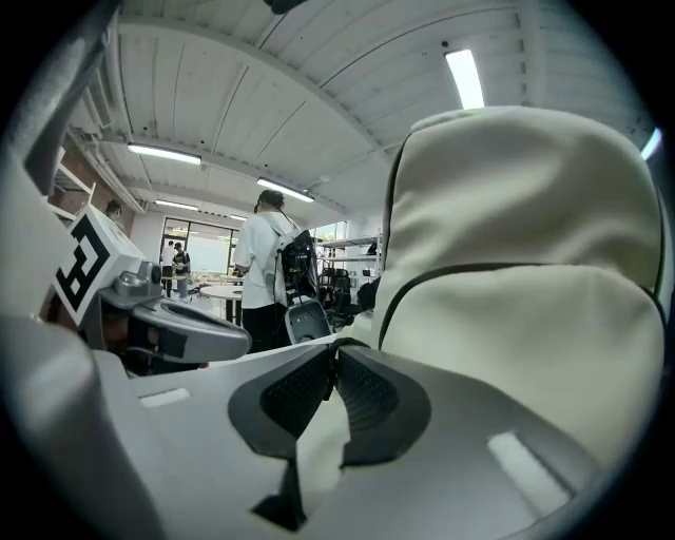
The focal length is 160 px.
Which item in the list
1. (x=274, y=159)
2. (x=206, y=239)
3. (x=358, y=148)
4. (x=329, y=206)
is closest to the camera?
(x=358, y=148)

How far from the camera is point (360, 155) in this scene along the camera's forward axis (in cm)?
216.3

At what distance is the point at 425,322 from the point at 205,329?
0.529 ft

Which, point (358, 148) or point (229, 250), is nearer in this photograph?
point (358, 148)

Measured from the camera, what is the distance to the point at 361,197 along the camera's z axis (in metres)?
3.56

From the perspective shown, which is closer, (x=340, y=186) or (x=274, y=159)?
(x=274, y=159)

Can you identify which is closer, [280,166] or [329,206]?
[280,166]

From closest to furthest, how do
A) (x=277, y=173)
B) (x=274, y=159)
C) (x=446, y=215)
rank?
(x=446, y=215)
(x=274, y=159)
(x=277, y=173)

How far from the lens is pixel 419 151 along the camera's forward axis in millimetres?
110

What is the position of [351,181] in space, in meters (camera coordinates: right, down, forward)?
(0.334, -1.732, 2.936)

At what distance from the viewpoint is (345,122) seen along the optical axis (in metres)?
1.40

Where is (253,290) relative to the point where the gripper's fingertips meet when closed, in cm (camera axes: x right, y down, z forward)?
(-53.0, 9.4, 86.9)

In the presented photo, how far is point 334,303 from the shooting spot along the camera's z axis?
9.857 feet

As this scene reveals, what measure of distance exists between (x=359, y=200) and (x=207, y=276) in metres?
5.22

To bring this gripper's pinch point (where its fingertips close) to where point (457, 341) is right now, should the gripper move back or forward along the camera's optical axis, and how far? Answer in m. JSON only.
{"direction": "back", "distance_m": 0.036}

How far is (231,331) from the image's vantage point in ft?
0.41

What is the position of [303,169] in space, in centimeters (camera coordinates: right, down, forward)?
(-58.3, -181.7, 260.3)

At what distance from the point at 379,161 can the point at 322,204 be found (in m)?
1.89

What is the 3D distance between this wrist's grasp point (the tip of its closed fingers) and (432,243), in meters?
0.11

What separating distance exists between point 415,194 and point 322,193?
3769mm

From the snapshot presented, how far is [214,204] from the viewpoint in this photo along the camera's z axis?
11.156 ft

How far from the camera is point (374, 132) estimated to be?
167.6 centimetres

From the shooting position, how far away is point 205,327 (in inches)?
4.14

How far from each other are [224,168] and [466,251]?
130.26 inches

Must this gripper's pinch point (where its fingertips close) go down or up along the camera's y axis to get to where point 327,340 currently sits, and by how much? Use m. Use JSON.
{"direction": "down", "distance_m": 0.220}

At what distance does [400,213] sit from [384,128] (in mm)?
2321

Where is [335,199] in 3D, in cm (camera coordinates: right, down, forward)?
(2.1, -170.3, 375.4)
